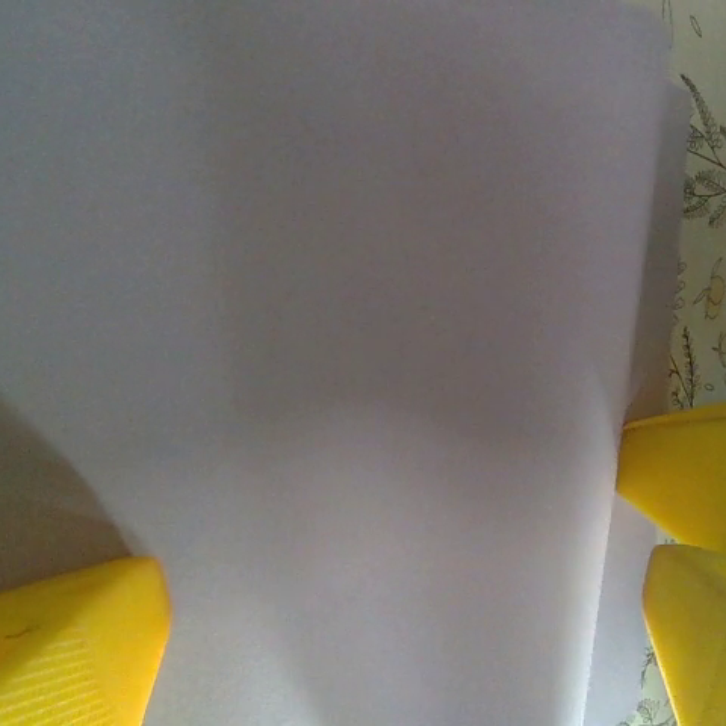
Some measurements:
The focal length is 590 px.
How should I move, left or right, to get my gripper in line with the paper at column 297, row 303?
left
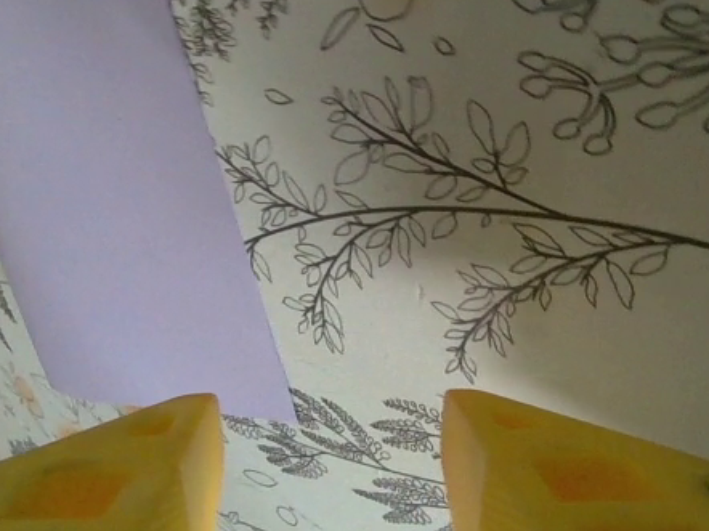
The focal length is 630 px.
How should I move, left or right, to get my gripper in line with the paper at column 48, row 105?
left
